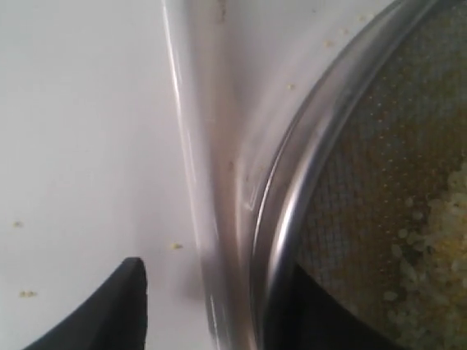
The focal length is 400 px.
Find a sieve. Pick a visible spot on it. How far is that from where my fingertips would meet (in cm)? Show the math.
Where the fingertips would meet: pixel (208, 286), depth ≈ 12.0 cm
Sieve: pixel (374, 141), depth ≈ 12.7 cm
Ahead = object depth - fingertip depth = 12.7 - 12.0 = 0.7 cm
Right of the fingertips ≈ 5.2 cm
Down from the fingertips ≈ -4.3 cm
Straight-line distance = sqrt(ahead^2 + right^2 + down^2) = sqrt(0.7^2 + 5.2^2 + (-4.3)^2) = 6.8 cm
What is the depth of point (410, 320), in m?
0.134
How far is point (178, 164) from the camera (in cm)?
13.1
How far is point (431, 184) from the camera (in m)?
0.132
